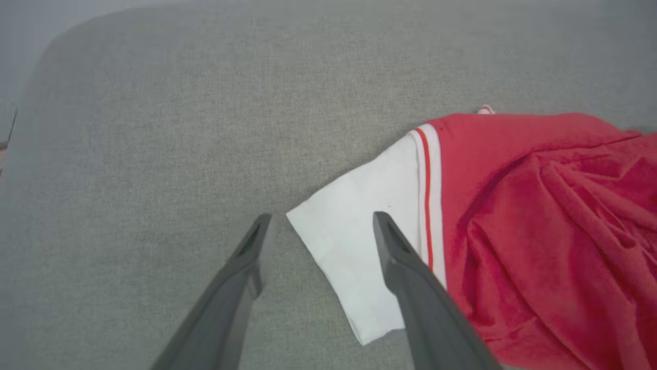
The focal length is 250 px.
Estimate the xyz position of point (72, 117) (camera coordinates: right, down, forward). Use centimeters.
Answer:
(-21.7, -4.9, 20.5)

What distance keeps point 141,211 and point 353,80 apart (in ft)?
0.700

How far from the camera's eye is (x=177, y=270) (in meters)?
0.180

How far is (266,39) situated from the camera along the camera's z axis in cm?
24.1

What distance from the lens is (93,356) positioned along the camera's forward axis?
0.161 m

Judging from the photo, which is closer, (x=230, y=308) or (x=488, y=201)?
(x=230, y=308)

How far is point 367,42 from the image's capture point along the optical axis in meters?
0.252

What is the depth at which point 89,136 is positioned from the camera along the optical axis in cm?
20.3

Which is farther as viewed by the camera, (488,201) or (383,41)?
(383,41)

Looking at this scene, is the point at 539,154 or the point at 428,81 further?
the point at 428,81

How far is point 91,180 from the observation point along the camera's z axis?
19.7 cm

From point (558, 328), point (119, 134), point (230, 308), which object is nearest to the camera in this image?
point (230, 308)

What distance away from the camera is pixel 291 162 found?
0.212m

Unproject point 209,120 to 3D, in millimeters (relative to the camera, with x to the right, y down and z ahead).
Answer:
(-102, -48, 219)

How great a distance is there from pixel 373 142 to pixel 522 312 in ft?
0.546

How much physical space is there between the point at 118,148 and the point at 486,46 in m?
0.370

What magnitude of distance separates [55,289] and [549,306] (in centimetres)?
35.7

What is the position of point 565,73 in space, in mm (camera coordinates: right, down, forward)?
(275, -119, 279)

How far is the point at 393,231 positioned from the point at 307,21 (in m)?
0.241

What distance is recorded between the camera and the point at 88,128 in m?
0.204

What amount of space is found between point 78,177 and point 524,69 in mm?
440

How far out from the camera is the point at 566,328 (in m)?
0.163

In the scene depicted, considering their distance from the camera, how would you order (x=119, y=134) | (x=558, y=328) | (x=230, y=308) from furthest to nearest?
1. (x=119, y=134)
2. (x=558, y=328)
3. (x=230, y=308)
